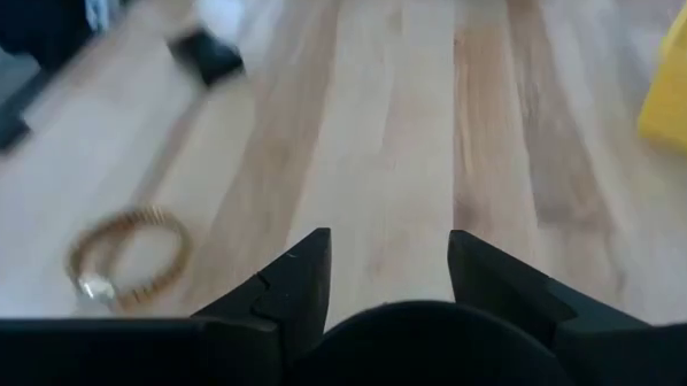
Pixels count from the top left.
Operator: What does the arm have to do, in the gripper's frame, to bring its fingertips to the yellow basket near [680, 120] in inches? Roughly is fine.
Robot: right by 7 inches, then up by 1 inch, then forward by 4 inches
